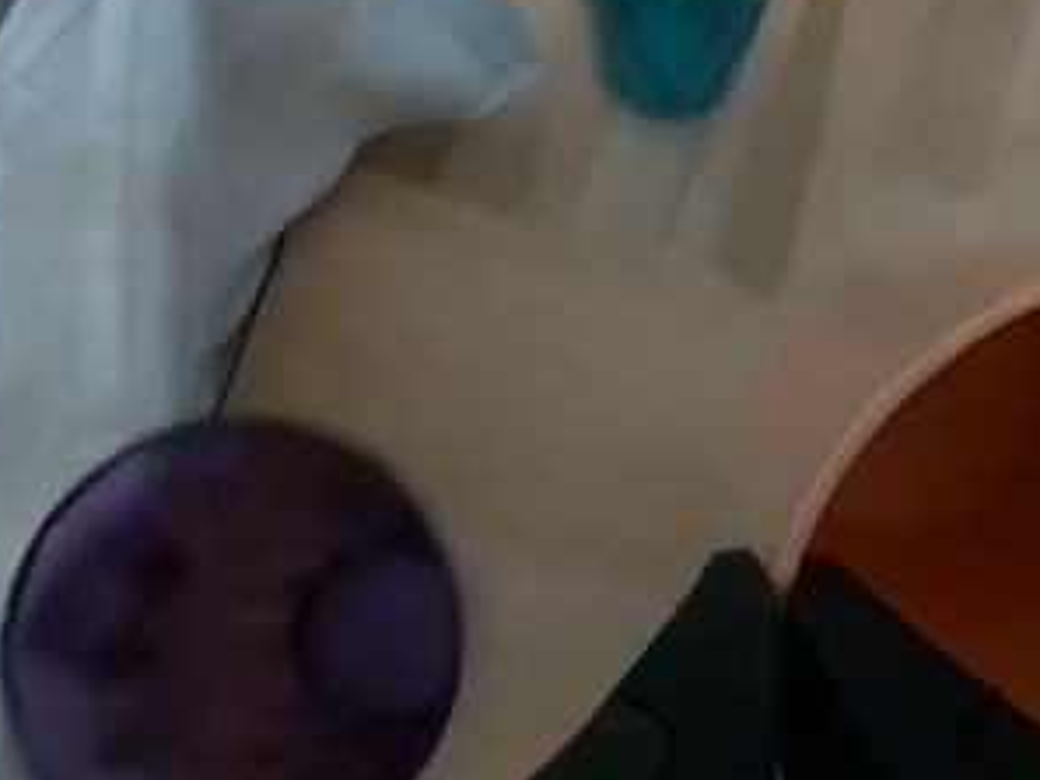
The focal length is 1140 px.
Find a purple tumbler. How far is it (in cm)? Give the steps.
Pixel: (232, 624)
Edge pixels: (5, 629), (460, 629)
Size in the image = 460 − 5 = 455 px
Real size ≈ 9.1 cm
Depth = focal length × real size ÷ size in the image = 1140 × 9.1 ÷ 455 = 22.8 cm
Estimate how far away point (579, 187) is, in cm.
45.9
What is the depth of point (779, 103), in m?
0.471
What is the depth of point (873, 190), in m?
0.466
